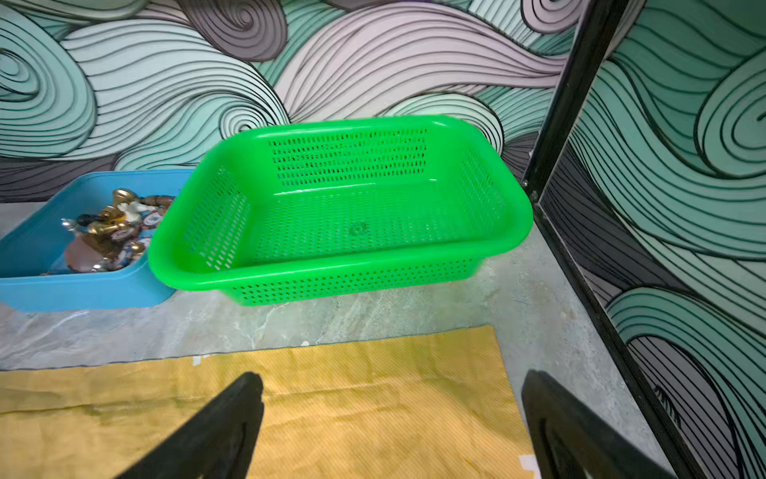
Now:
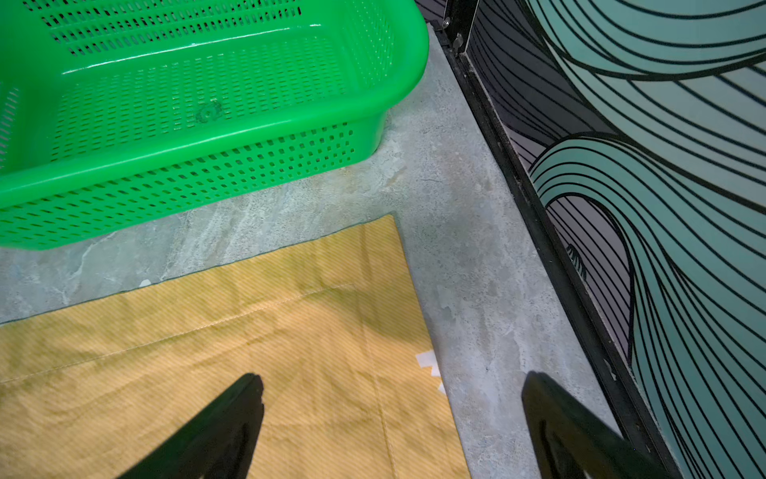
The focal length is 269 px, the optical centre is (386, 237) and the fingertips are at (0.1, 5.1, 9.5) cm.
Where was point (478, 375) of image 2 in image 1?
out of view
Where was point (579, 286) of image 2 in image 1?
[673, 431]
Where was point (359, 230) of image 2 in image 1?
[464, 333]
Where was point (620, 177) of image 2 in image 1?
[701, 328]
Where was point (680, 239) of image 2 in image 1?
out of view
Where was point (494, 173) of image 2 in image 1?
[576, 305]
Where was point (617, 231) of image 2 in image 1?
[708, 380]
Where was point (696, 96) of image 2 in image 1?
[754, 274]
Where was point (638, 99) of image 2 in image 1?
[704, 268]
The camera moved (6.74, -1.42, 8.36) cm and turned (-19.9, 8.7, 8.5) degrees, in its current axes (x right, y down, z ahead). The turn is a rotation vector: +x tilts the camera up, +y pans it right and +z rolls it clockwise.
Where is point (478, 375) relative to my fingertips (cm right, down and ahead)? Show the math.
Same point in image 1: out of view, so can't triangulate
Depth ≈ 19.4 cm
Right of the camera ≈ 6.7 cm
Down from the camera ≈ 9.3 cm
From the fingertips = (right, down, depth) − fingertips = (6.7, 9.3, 19.4) − (0.1, 5.1, 9.5) = (6.6, 4.2, 9.9) cm
Between the fingers? no
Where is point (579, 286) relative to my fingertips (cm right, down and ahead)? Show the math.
Same point in image 1: (673, 431)
Lens distortion: small, but non-square pixels can throw off triangulation
Depth ≈ 26.3 cm
Right of the camera ≈ 18.9 cm
Down from the camera ≈ 4.5 cm
From the fingertips = (right, down, depth) − fingertips = (18.9, 4.5, 26.3) − (0.1, 5.1, 9.5) = (18.8, -0.6, 16.8) cm
Between the fingers? no
